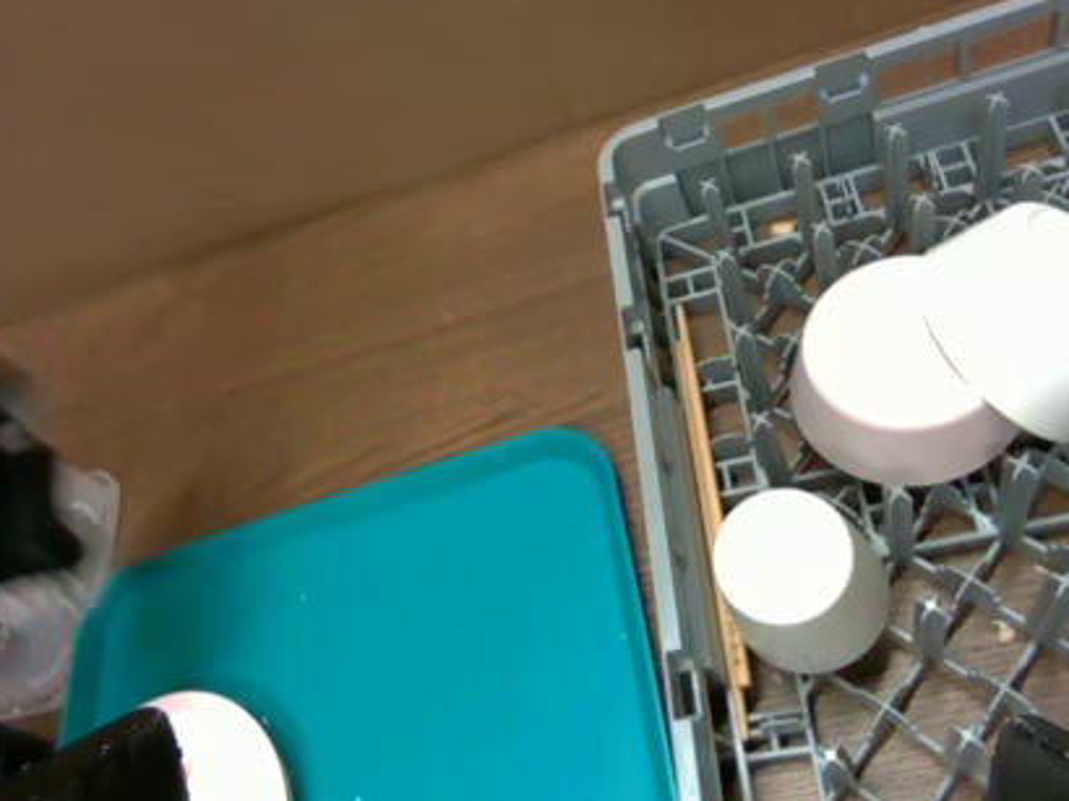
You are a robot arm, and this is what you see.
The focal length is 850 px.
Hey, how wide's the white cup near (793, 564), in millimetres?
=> 61 millimetres, roughly.
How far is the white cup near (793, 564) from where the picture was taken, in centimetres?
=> Around 33.8 centimetres.
